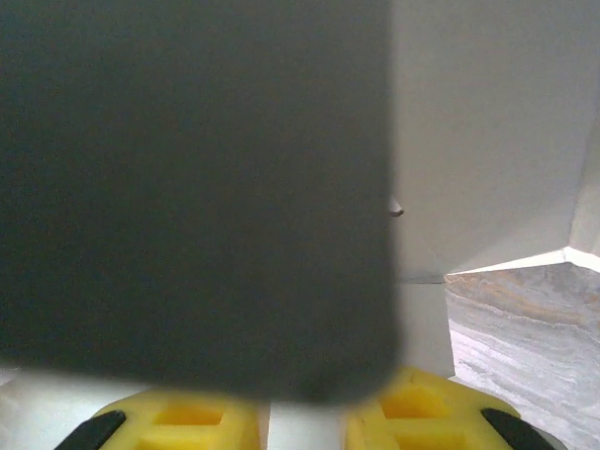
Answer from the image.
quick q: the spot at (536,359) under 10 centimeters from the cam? No.
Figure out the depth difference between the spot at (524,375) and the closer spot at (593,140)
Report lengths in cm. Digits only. 3.6
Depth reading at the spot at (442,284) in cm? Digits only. 21.3
